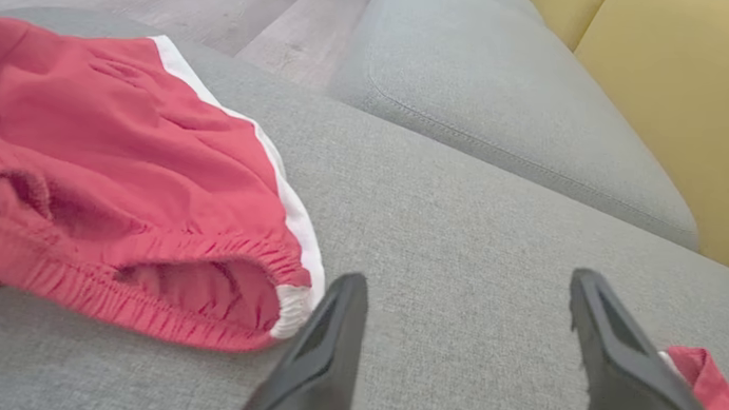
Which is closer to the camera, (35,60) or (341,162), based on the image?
(35,60)

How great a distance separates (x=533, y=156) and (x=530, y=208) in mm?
252

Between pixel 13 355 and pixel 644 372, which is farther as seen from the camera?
pixel 13 355

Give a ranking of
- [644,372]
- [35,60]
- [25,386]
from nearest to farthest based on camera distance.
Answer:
1. [644,372]
2. [25,386]
3. [35,60]

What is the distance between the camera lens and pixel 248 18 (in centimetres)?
163.1

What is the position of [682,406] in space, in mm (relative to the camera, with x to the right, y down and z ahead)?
(44, 28, 63)

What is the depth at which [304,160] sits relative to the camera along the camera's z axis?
342mm

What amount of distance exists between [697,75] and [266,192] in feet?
3.215

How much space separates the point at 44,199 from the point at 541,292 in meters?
0.249

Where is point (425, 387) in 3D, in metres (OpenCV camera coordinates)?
(0.026, 0.081, 0.222)

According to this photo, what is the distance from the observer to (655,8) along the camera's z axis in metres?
1.173

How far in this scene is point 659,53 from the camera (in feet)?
3.546

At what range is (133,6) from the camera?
1.378 m

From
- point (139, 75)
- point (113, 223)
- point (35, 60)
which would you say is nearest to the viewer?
point (113, 223)

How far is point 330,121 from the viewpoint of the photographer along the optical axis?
0.417 m

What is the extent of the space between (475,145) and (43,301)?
19.83 inches

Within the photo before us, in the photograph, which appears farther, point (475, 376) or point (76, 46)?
point (76, 46)

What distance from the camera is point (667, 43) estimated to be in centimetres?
106.4

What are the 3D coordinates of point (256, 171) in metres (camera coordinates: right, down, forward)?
(-0.051, -0.016, 0.269)

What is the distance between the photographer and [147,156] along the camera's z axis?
0.255 meters

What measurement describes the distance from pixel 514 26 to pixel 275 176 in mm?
1050

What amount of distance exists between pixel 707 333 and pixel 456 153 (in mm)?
256

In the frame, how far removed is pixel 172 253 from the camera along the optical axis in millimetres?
215
